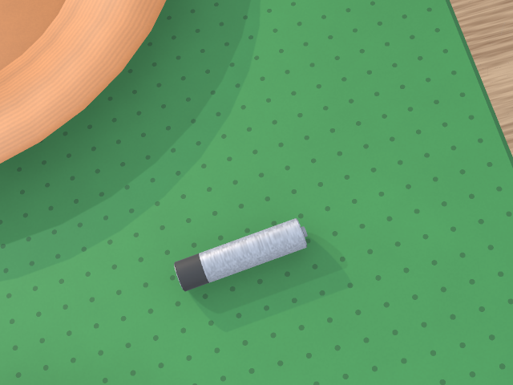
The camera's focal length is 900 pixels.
the battery seen at (x=240, y=254) distance from lens (mm):
298
camera depth of point (x=46, y=113) (mm):
324
point (x=36, y=305) depth (from camera) (mm):
312
point (x=284, y=245) depth estimate (mm):
298
sensor-to-point (x=56, y=123) distance (mm):
319
point (x=107, y=35) depth value (mm):
336
straight-line distance the battery seen at (x=240, y=254) to point (x=46, y=113) (mm):
89
